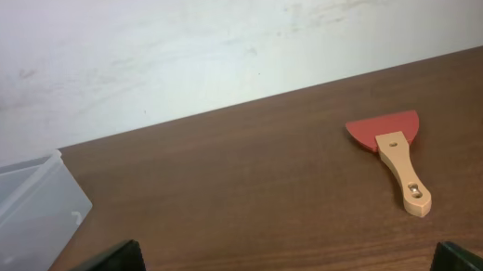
the orange blade at (401, 122) or the pale wooden handle at (393, 145) closer to end-of-arm tool = the pale wooden handle
L/R of the container at (40, 204) w.r.t. gripper = left
tool tip to the container at (40, 204) along axis = 226 mm
